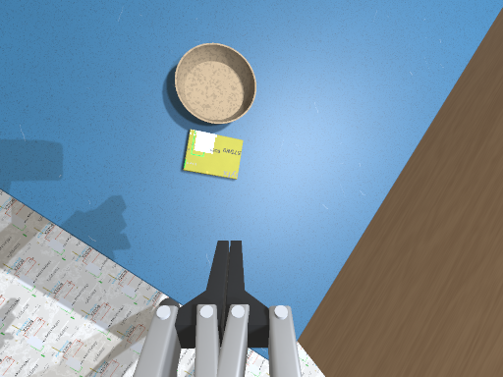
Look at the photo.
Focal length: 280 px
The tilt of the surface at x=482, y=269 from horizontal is 90°.
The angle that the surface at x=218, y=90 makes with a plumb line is 90°.
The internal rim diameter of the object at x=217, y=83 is 102 mm.
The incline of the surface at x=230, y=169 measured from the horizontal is 0°.
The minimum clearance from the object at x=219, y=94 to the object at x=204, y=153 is 15 mm.
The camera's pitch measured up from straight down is 14°.
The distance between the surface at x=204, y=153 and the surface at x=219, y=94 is 86 mm.
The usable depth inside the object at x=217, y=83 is 25 mm.
